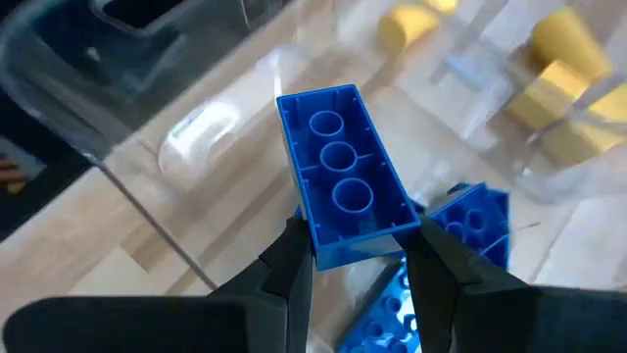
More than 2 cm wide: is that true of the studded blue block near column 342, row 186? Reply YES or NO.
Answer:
YES
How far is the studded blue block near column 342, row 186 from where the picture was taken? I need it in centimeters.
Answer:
10 cm
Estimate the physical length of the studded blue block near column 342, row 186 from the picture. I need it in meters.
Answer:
0.06 m
